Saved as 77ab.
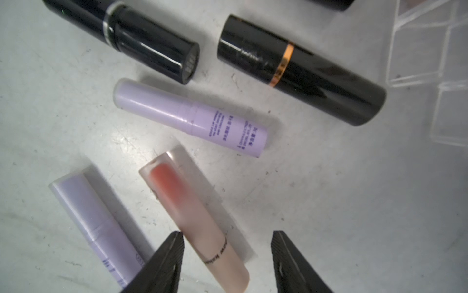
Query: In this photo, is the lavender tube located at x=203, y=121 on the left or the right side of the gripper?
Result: left
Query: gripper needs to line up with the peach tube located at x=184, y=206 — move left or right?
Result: left
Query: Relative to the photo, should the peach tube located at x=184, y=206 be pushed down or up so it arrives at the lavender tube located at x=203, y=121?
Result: up
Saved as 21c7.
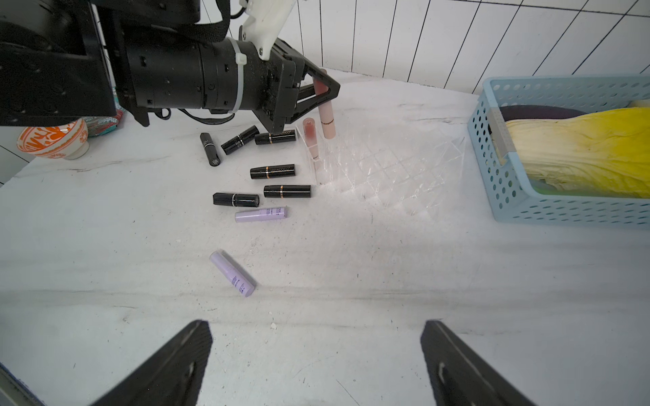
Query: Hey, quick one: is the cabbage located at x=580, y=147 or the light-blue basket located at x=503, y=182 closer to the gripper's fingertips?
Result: the light-blue basket
